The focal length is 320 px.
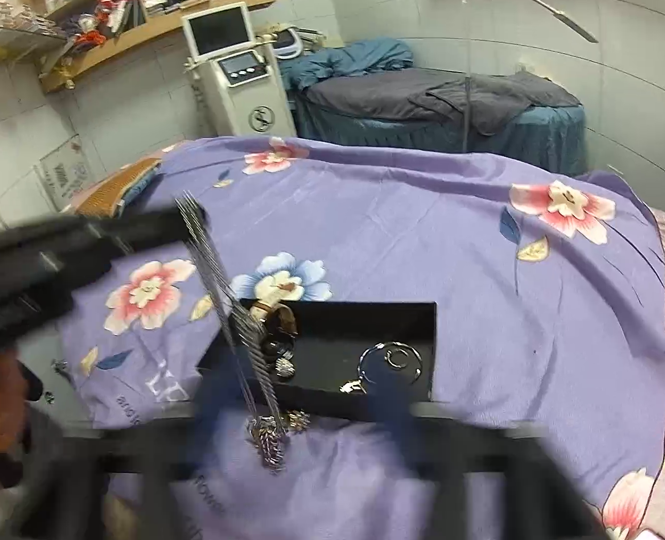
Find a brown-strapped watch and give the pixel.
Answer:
(272, 326)

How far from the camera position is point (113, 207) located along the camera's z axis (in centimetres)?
53.0

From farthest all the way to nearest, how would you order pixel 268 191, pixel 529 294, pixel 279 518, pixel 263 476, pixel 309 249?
1. pixel 268 191
2. pixel 309 249
3. pixel 529 294
4. pixel 263 476
5. pixel 279 518

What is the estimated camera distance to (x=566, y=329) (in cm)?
22.8

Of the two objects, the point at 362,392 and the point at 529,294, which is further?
the point at 529,294

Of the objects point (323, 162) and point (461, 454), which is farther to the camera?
point (323, 162)

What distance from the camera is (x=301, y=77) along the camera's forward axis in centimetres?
160.5

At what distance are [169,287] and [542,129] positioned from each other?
97.7 cm

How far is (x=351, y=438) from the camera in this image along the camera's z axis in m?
0.217

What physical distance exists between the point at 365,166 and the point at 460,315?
35.5 cm

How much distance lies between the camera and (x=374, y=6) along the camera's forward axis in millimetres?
1666

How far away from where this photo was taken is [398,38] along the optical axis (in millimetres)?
1670

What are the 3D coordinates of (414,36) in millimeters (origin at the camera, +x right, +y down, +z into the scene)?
(556, -1442, 1537)

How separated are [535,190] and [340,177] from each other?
0.344 metres

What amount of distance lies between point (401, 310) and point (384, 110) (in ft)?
3.441

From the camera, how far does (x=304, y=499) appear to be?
0.597ft

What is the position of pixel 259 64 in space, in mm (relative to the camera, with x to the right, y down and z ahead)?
(-336, -1017, 1296)

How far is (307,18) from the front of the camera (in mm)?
2037

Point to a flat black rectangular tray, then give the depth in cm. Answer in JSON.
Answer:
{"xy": [353, 326], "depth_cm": 29.4}
